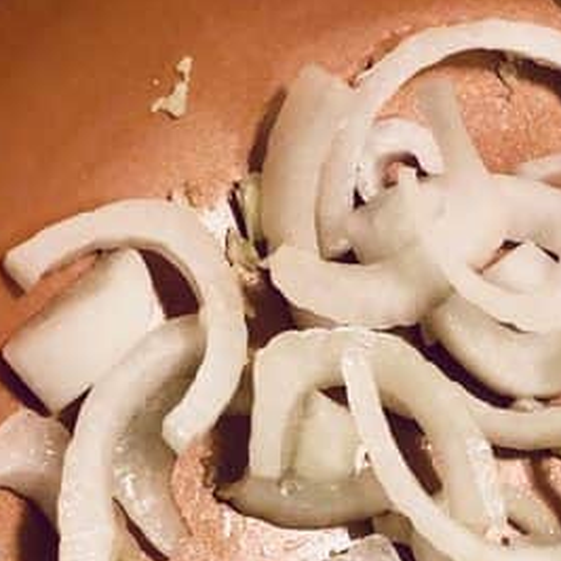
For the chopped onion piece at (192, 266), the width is 3 centimeters.
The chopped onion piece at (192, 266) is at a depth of 41 centimeters.
